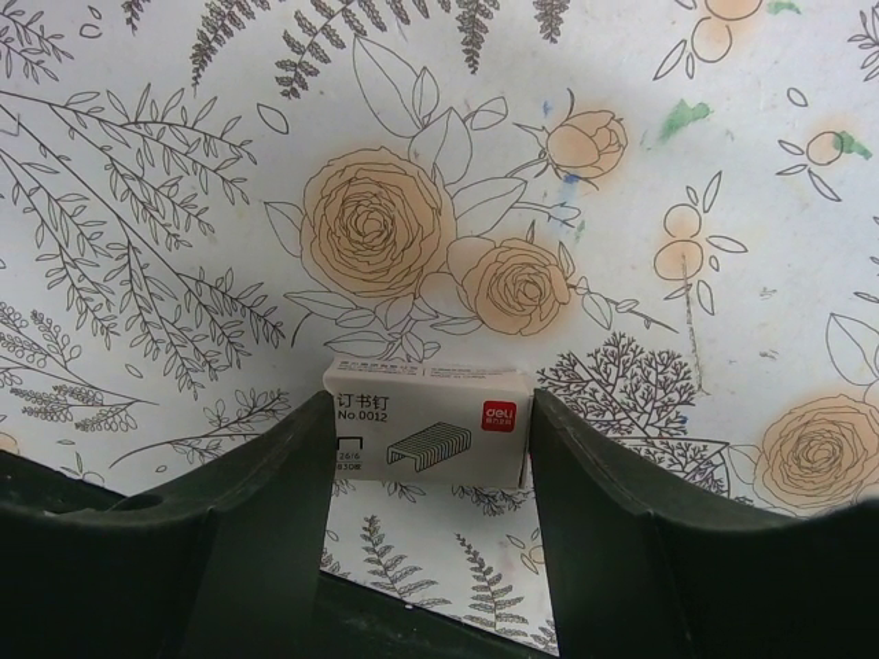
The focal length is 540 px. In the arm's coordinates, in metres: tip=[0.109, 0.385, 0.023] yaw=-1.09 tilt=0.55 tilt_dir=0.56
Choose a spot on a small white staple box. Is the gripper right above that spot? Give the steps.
Small white staple box: at (414, 422)
Where the gripper would land: (435, 404)
Offset right in the picture ≈ -0.005 m
Offset up in the picture ≈ -0.001 m
Picture right, in the arm's axes = (cos(yaw), sin(yaw)) = (cos(-1.09), sin(-1.09)) = (0.462, -0.887)
Picture up, in the arm's axes = (-sin(yaw), cos(yaw)) = (0.887, 0.462)
Move = offset right × picture right + offset up × picture up = -0.005 × (0.462, -0.887) + (-0.001) × (0.887, 0.462) = (-0.003, 0.004) m
Target = tip + move = (0.109, 0.385) + (-0.003, 0.004) = (0.106, 0.389) m
Distance to move = √((-0.003)² + 0.004²) = 0.005 m
Lined up (within 0.02 m)? 0.005 < 0.02, so yes
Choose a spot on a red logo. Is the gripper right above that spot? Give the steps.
Red logo: at (499, 412)
Where the gripper would land: (435, 404)
Offset right in the picture ≈ 0.017 m
Offset up in the picture ≈ 0.002 m
Picture right, in the arm's axes = (cos(yaw), sin(yaw)) = (cos(-1.09), sin(-1.09)) = (0.462, -0.887)
Picture up, in the arm's axes = (-sin(yaw), cos(yaw)) = (0.887, 0.462)
Move = offset right × picture right + offset up × picture up = 0.017 × (0.462, -0.887) + 0.002 × (0.887, 0.462) = (0.010, -0.014) m
Target = tip + move = (0.109, 0.385) + (0.010, -0.014) = (0.119, 0.371) m
Distance to move = √(0.010² + (-0.014)²) = 0.017 m
Lined up (within 0.02 m)? 0.017 < 0.02, so yes
